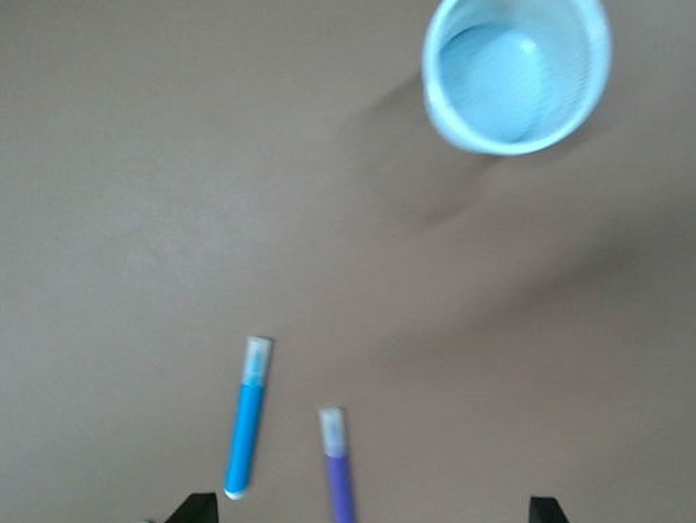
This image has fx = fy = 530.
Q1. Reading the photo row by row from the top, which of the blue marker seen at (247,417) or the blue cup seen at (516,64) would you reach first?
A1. the blue cup

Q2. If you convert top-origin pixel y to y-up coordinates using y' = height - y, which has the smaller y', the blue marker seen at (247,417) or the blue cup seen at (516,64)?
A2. the blue marker

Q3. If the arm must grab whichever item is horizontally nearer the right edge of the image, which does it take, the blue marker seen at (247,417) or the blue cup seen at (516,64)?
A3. the blue cup

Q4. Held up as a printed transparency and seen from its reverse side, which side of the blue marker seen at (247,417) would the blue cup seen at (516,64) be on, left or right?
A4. left

